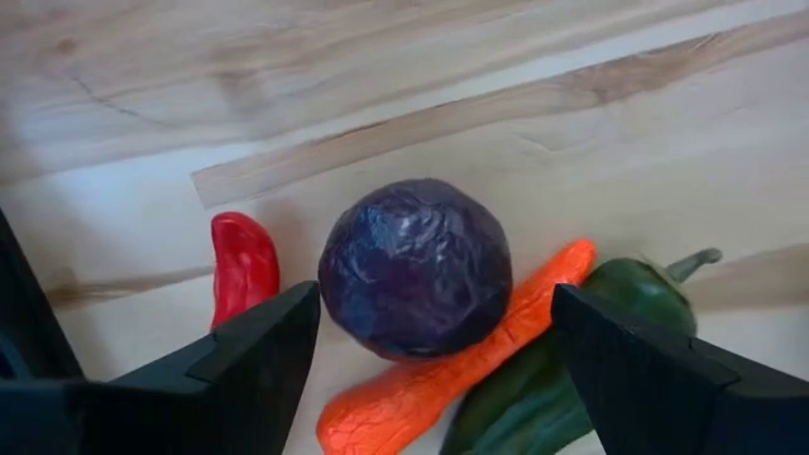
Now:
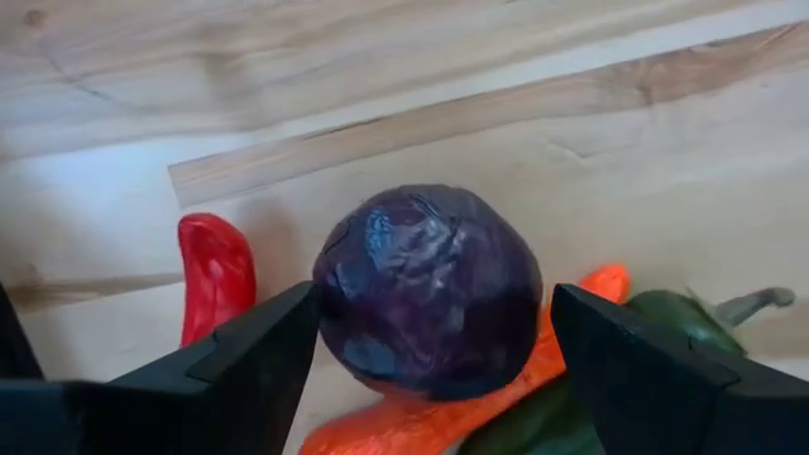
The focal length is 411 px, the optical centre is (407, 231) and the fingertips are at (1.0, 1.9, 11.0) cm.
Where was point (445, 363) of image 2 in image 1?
[443, 331]
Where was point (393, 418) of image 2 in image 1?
[402, 381]
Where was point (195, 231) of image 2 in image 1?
[226, 228]
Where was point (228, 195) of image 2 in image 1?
[247, 196]
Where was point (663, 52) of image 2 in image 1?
[612, 59]
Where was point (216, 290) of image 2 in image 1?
[247, 277]
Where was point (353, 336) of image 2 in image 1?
[362, 315]
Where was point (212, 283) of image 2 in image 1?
[243, 272]
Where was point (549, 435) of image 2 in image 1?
[533, 385]
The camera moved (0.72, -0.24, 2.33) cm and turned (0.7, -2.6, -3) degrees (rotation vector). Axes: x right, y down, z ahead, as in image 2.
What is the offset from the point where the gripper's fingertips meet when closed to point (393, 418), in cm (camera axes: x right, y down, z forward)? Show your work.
Match in image 1: (402, 381)
Lens distortion: small
With the camera's turn undone = (402, 381) rotated by (-0.7, 2.6, 3) degrees = (413, 387)
Shift in y = 387 - 418 = -31 px
Pixels from centre = 387 - 231 = 156 px
Depth = (focal length * move down - pixels from centre * move ahead) / shift = (411 * (-0.24) - 156 * 2.33) / (-31) = (-98.64 - 363.48) / (-31) = -462.12 / (-31) = 14.9 cm
Right of the camera = (x - centre x) * depth / focal length = (393 - 407) * 14.9 / 411 = -0.5 cm
Down from the camera = (y - centre y) * depth / focal length = (418 - 231) * 14.9 / 411 = 6.8 cm
Offset = (right, down, depth) - fingertips = (-0.5, 6.8, 14.9) - (1.0, 1.9, 11.0) = (-1.5, 4.9, 3.9) cm
Between the fingers? no
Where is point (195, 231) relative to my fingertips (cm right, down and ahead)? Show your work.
Match in image 1: (226, 228)
Lens distortion: small
With the camera's turn undone = (226, 228) rotated by (-0.7, 2.6, 3) degrees = (248, 224)
Shift in x = 248 - 195 = 53 px
Pixels from centre = 248 - 407 = -159 px
Depth = (focal length * move right - pixels from centre * move ahead) / shift = (411 * 0.72 - (-159) * 2.33) / 53 = (295.92 - (-370.47)) / 53 = 666.39 / 53 = 12.6 cm
Right of the camera = (x - centre x) * depth / focal length = (195 - 407) * 12.6 / 411 = -6.5 cm
Down from the camera = (y - centre y) * depth / focal length = (231 - 231) * 12.6 / 411 = 0.0 cm
Offset = (right, down, depth) - fingertips = (-6.5, 0.0, 12.6) - (1.0, 1.9, 11.0) = (-7.5, -1.9, 1.6) cm
Between the fingers? no
